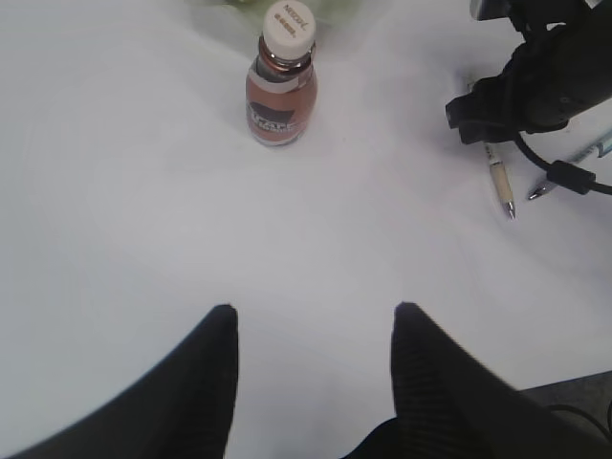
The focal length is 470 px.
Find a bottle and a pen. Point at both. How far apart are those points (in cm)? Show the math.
Bottle: at (281, 80), depth ≈ 32.3 cm
Pen: at (602, 147), depth ≈ 47.3 cm
Difference in the image plane ≈ 31.4 cm
Depth difference = 47.3 - 32.3 = 15.0 cm
Distance = √(difference in the image plane² + depth difference²) = √(31.4² + 15.0²) = 34.8 cm
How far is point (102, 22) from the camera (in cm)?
44.2
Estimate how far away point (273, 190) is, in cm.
43.5
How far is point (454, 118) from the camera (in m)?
0.391
